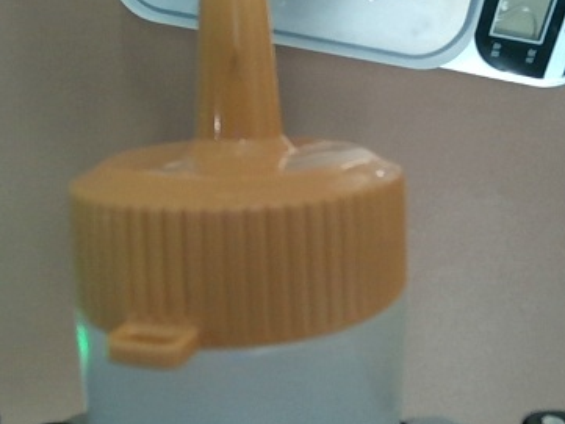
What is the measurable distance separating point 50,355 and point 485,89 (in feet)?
1.112

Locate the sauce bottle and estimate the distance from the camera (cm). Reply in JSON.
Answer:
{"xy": [243, 409], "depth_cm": 7.7}

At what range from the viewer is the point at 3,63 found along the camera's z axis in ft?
1.017

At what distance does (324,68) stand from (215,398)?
0.222m

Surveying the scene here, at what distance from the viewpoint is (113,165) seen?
1.080 ft

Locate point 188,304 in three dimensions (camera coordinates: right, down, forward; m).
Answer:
(-0.011, 0.011, 0.072)

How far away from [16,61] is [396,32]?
0.197 metres

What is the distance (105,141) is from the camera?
32.6 cm

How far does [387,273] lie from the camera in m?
0.328

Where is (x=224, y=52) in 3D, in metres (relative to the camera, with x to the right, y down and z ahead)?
(-0.009, -0.024, 0.089)

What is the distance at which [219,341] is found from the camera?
0.241ft

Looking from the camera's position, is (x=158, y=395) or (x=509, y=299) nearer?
(x=158, y=395)

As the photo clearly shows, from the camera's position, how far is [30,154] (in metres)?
0.340

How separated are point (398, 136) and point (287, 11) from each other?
0.300ft

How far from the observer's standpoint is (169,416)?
3.12 inches

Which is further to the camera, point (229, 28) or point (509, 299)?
point (509, 299)

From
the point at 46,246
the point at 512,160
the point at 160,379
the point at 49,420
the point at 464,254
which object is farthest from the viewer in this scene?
the point at 49,420

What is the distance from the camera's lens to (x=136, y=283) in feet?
0.240
